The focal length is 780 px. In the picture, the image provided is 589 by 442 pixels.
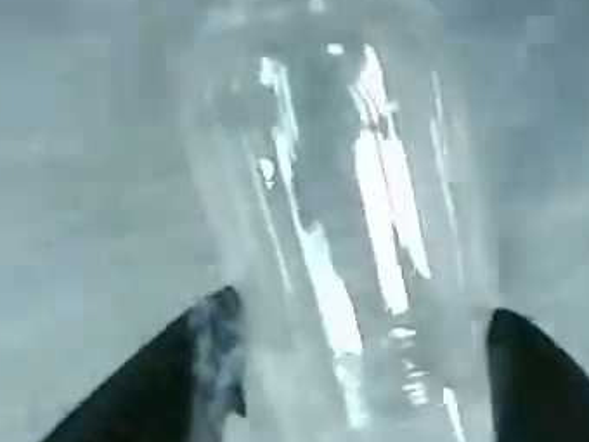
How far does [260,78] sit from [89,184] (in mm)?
41

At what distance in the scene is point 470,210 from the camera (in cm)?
13.4

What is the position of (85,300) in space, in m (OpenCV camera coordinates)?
(-0.038, 0.015, 0.148)

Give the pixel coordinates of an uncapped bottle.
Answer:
(333, 165)

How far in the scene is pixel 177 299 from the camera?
0.148 metres

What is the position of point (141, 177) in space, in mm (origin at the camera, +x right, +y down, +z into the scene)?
(-26, -8, 136)

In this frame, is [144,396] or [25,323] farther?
[25,323]

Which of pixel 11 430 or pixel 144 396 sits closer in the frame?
pixel 144 396

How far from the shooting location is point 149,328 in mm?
152

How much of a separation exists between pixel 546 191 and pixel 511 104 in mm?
18

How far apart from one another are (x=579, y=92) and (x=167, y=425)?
3.33 inches

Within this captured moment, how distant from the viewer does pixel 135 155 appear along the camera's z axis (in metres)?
0.134

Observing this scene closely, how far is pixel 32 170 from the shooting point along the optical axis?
0.136 metres

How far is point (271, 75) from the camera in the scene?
114mm

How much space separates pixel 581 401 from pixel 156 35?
0.270 feet

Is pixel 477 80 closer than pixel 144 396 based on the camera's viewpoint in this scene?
No

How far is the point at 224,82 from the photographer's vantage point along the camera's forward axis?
4.58 inches

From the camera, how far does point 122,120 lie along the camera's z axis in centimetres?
13.1
